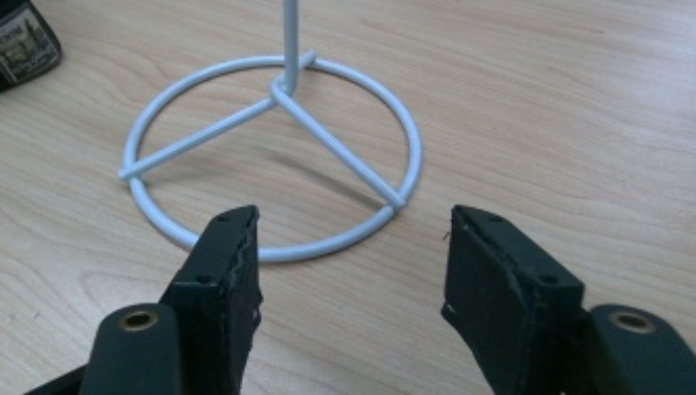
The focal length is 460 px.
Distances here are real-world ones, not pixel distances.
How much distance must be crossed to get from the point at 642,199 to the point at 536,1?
0.18 m

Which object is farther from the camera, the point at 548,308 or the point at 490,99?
the point at 490,99

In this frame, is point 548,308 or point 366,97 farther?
point 366,97

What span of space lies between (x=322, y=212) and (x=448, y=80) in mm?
115

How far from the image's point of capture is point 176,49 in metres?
0.26

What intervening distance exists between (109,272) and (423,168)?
0.14 meters

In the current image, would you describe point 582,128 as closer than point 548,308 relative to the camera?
No

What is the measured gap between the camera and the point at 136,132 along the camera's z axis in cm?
20.9

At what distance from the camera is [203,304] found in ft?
0.23

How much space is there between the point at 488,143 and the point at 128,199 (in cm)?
16.5

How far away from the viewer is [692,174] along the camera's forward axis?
0.21m

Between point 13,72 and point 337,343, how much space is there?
0.725 feet

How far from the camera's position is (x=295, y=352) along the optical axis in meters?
0.15

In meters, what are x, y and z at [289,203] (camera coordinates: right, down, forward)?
(-0.025, 0.003, 0.191)

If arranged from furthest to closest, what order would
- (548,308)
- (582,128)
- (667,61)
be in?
1. (667,61)
2. (582,128)
3. (548,308)

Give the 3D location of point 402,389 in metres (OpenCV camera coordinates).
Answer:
(0.017, 0.061, 0.143)

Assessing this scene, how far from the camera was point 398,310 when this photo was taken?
0.528 feet

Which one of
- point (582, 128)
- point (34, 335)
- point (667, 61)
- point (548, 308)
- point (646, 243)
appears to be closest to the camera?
point (548, 308)

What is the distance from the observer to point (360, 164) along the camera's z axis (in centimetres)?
18.5

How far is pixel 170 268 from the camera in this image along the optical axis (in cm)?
16.6

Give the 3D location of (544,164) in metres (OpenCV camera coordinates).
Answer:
(0.089, -0.015, 0.214)

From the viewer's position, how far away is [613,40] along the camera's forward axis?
0.29 metres

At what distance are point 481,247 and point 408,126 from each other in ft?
0.47
